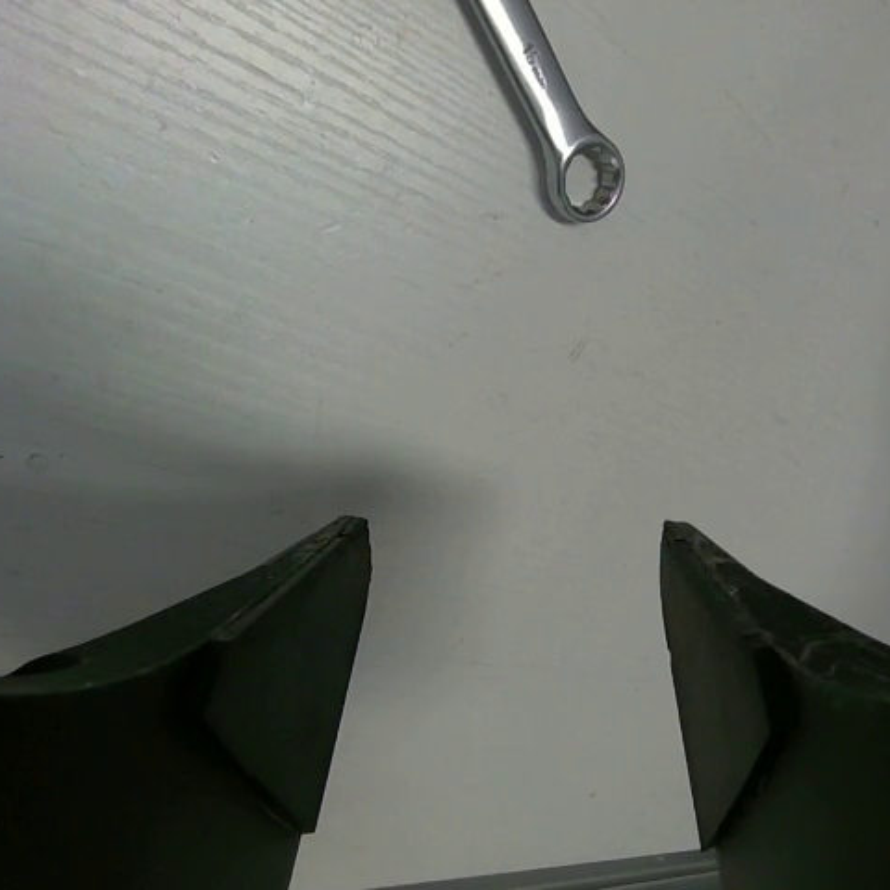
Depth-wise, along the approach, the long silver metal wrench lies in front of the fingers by 11.1cm.
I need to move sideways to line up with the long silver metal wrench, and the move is 0.2cm left.
